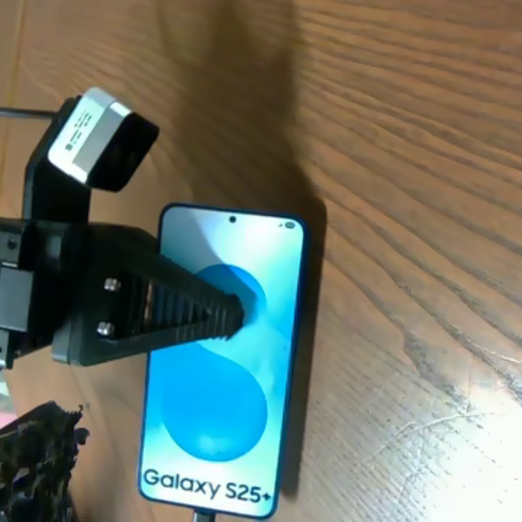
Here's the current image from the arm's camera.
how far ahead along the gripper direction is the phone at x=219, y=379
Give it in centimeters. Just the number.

11.9

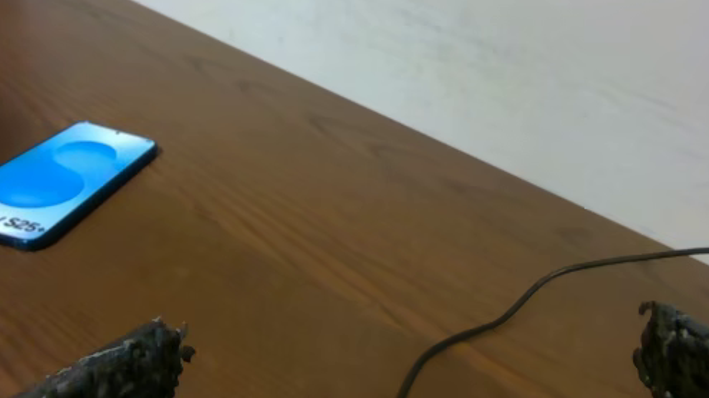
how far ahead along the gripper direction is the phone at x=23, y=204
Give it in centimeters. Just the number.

21.0

